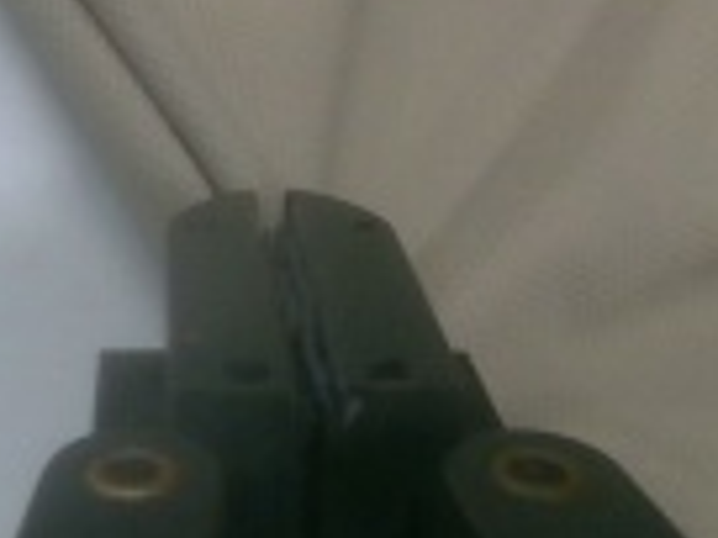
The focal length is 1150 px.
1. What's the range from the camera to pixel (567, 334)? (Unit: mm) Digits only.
128
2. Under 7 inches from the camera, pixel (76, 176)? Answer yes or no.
yes
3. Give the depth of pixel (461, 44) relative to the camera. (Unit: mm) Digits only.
142
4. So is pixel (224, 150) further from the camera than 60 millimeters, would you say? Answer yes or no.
yes
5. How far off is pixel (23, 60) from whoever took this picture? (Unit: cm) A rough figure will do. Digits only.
11
